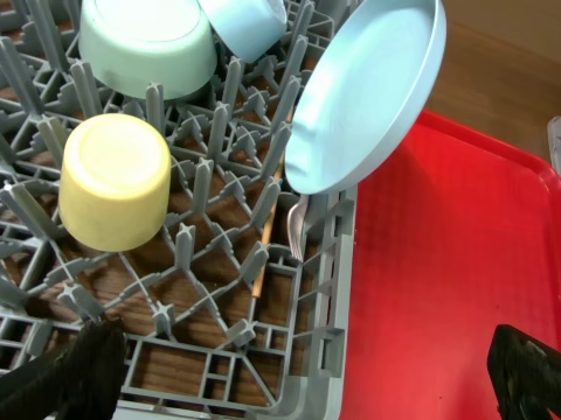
distance from camera to point (312, 177)? Report lengths in centimetres.

33.0

distance from camera to point (67, 167)? Report lengths in centimetres.

21.7

distance from camera to point (244, 196)? Report lengths in centimetres.

34.4

distance from camera to point (188, 377)? Report lengths in centimetres.

29.2

distance from camera to point (449, 41)? Report lengths in centimetres.

56.4

